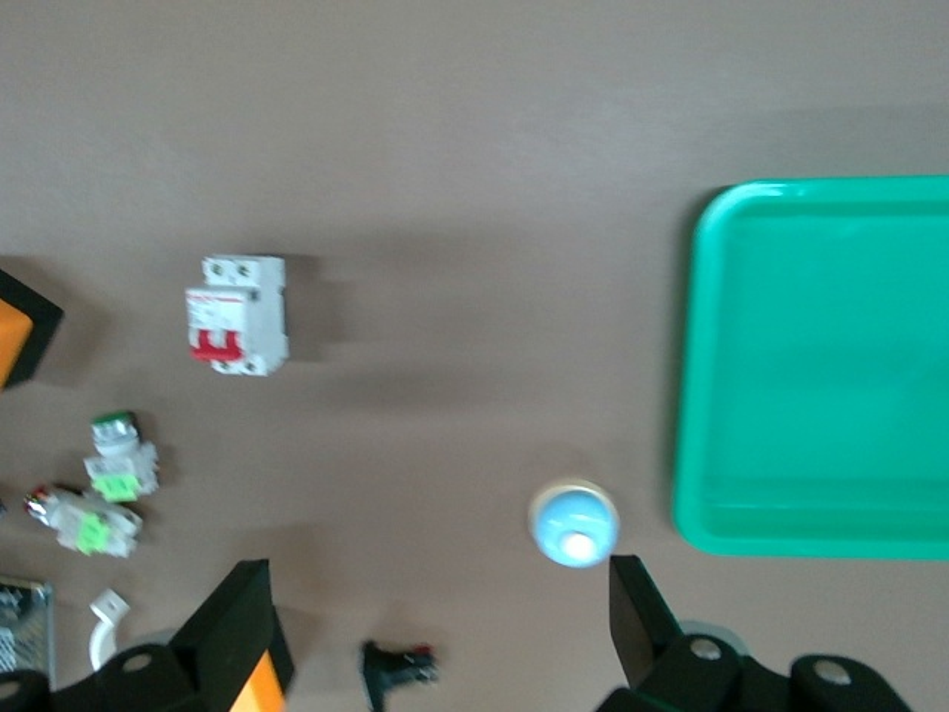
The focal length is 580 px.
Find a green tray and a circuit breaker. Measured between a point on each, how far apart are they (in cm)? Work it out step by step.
Green tray: pixel (816, 411), depth ≈ 41.4 cm
Circuit breaker: pixel (235, 312), depth ≈ 35.4 cm
Difference across the image ≈ 40.2 cm
Depth difference = 41.4 - 35.4 = 6.0 cm
Straight-line distance = √(difference across the image² + depth difference²) = √(40.2² + 6.0²) = 40.6 cm
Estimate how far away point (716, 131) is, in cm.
36.8
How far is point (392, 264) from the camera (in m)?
0.41
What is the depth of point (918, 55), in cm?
35.0
